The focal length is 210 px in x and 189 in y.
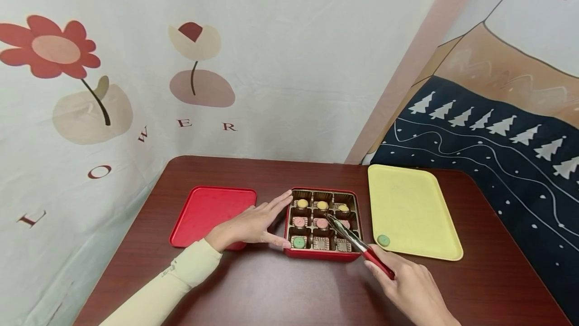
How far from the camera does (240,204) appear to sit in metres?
0.590

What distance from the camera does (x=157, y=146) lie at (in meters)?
0.592

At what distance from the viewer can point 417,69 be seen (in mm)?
450

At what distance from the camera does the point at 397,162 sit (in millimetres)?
733

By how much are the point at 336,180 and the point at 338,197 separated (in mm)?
76

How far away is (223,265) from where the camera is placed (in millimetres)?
491

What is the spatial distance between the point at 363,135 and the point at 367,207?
22.8 cm

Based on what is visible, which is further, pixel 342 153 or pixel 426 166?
pixel 426 166

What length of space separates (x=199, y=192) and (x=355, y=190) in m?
0.451

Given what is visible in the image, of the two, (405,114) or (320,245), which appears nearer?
(320,245)

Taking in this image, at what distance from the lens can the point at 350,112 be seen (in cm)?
54.6

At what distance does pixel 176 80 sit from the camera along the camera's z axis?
1.578ft

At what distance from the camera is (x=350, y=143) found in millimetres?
644

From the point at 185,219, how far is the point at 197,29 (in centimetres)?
47.2

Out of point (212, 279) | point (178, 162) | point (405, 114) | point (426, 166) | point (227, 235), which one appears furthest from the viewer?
point (426, 166)

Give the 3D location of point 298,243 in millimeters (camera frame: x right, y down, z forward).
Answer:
(3, 217, 515)

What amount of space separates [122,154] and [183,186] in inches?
7.20

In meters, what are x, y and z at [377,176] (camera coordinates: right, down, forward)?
(0.257, 0.050, 0.683)

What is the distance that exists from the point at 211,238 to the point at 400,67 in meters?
0.539

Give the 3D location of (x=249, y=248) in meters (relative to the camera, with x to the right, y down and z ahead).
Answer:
(-0.117, 0.232, 0.518)

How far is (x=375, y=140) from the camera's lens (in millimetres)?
628

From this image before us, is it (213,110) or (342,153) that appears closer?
(213,110)

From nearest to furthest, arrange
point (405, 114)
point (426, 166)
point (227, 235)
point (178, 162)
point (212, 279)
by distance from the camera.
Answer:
point (227, 235) → point (212, 279) → point (405, 114) → point (178, 162) → point (426, 166)
